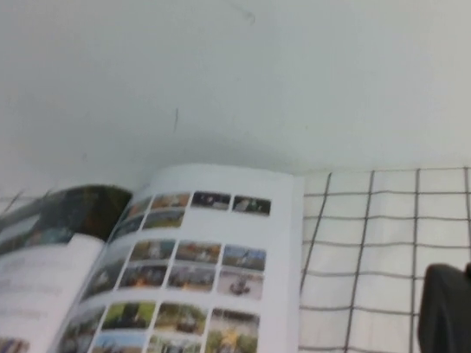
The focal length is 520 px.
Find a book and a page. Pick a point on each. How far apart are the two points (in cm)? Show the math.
Book: pixel (179, 267), depth: about 46.7 cm
Page: pixel (195, 279), depth: about 45.6 cm
Offset in the image plane: about 1.7 cm
Depth offset = 46.7 - 45.6 = 1.1 cm
Total distance = sqrt(offset in the image plane^2 + depth offset^2) = sqrt(1.7^2 + 1.1^2) = 2.0 cm
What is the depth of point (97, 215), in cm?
58.0
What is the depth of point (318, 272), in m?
0.474
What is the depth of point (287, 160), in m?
0.609
